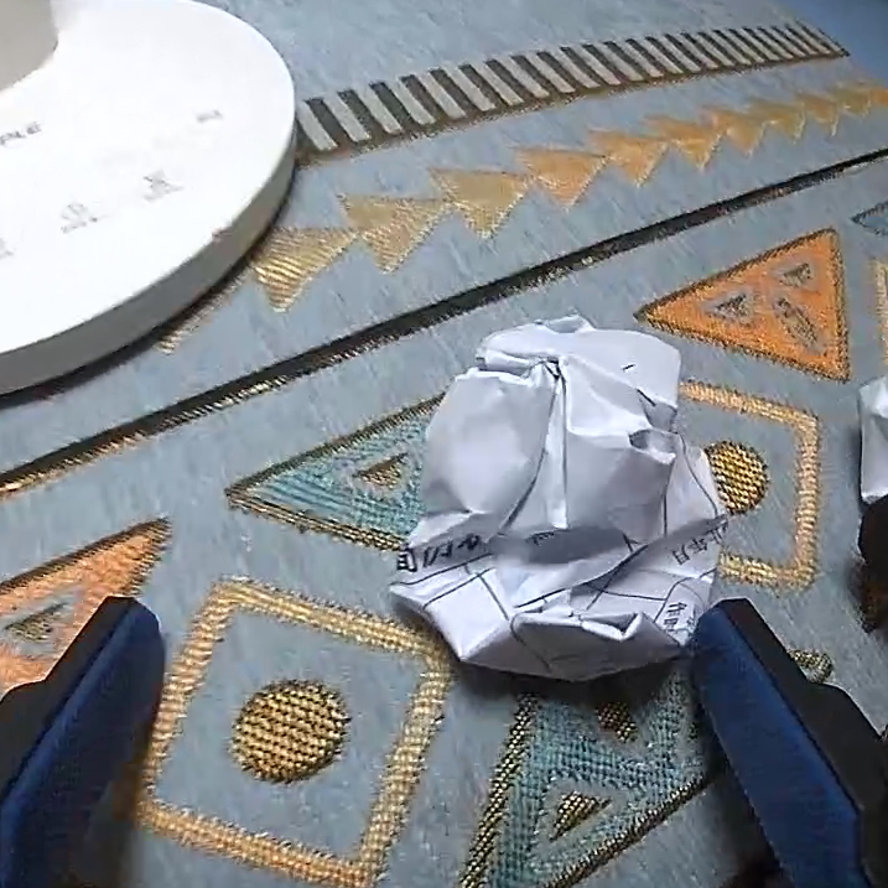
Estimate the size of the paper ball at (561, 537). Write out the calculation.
True size ≈ 5.4 cm
Edges: (531, 675), (609, 328)
Size in pixels = √((609 − 531)² + (675 − 328)²) = 356 px
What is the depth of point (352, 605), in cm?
12.2
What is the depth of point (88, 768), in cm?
8.3
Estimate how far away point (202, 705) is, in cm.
10.9
